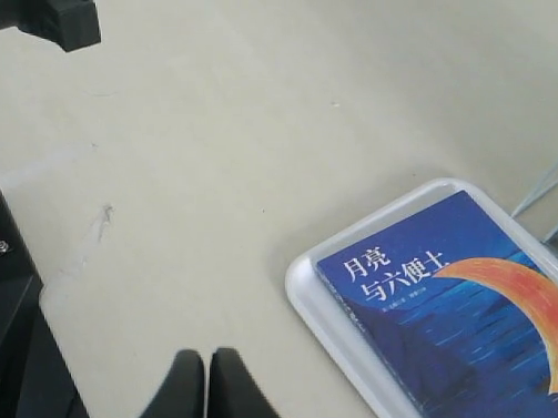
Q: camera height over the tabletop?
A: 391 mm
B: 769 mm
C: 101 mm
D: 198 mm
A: A: 391 mm
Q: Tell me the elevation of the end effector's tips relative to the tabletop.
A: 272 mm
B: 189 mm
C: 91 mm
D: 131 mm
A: A: 272 mm
